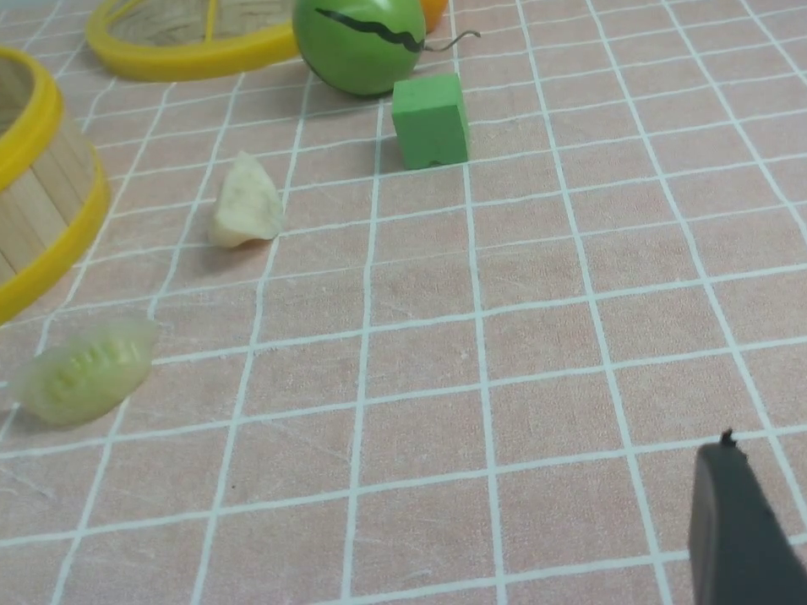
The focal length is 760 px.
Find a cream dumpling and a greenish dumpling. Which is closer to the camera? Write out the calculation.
Cream dumpling: at (244, 204), depth ≈ 37.9 cm
Greenish dumpling: at (84, 369), depth ≈ 30.3 cm
Depths: 30.3 < 37.9
Closer: greenish dumpling
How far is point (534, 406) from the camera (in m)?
0.285
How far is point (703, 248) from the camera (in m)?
0.337
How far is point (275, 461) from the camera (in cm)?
28.2
